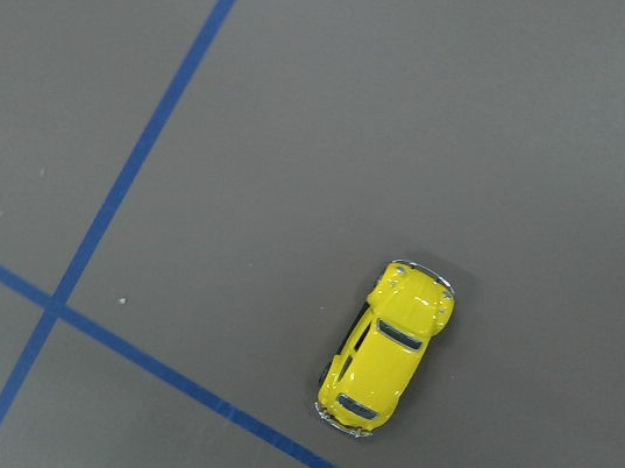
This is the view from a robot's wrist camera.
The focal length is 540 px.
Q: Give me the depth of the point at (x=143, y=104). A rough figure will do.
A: 35 cm
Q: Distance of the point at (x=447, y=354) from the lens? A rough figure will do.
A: 35 cm
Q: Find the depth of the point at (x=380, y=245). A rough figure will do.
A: 35 cm
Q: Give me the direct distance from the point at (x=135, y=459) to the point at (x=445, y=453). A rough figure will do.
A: 21 cm
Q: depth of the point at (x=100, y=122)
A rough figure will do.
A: 35 cm
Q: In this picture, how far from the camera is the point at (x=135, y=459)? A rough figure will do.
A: 36 cm
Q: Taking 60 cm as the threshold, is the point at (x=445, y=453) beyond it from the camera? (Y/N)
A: N
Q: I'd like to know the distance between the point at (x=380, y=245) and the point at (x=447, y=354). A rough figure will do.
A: 8 cm
